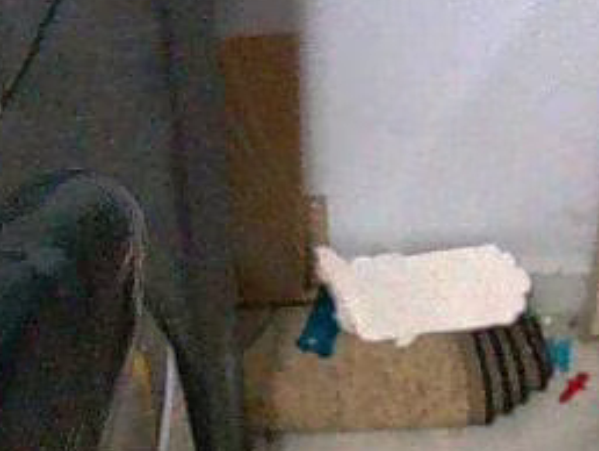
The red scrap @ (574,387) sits 120 cm from the camera.
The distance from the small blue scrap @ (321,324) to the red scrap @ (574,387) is 34 cm.
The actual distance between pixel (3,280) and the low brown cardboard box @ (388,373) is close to 108 cm.
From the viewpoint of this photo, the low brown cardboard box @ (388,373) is 114 cm away.
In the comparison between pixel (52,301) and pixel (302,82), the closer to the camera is pixel (52,301).
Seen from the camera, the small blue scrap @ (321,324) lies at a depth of 118 cm.
